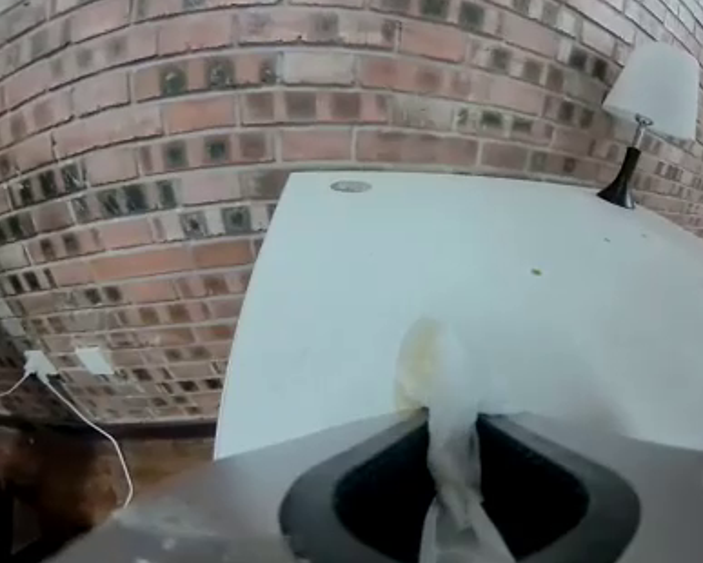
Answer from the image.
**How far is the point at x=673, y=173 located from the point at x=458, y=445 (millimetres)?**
Approximately 1171 millimetres.

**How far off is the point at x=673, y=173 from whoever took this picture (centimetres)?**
Looks like 47.0 centimetres.

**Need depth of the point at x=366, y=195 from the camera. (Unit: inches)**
I'd say 14.3 inches.

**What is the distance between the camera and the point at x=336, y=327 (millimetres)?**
It's roughly 168 millimetres from the lens.

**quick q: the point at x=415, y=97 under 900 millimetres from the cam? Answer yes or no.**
Yes

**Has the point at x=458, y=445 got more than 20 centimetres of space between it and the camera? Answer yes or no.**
No

